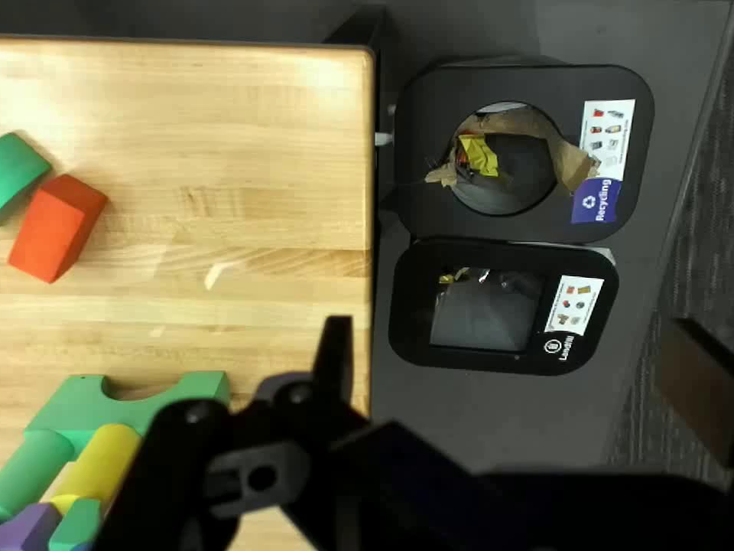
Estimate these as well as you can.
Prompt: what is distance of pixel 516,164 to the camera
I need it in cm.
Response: 99.8 cm

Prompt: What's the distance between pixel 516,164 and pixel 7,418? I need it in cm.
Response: 82.5 cm

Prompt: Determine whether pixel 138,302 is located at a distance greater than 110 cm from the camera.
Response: no

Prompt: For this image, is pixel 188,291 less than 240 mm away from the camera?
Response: no

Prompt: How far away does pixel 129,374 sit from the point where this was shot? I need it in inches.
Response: 21.1 in

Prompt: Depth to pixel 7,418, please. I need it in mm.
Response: 571 mm

